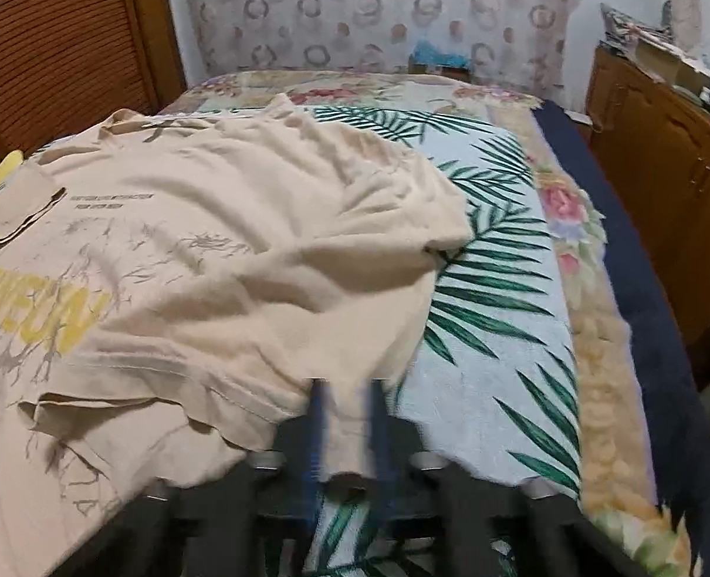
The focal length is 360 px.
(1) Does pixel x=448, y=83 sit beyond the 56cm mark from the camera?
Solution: yes
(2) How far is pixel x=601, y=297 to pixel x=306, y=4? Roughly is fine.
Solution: 203cm
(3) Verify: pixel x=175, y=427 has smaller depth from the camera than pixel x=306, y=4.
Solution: yes
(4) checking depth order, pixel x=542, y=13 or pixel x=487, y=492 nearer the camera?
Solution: pixel x=487, y=492
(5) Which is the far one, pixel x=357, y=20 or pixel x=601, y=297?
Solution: pixel x=357, y=20
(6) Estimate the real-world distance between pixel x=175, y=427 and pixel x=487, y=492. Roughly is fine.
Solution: 12cm
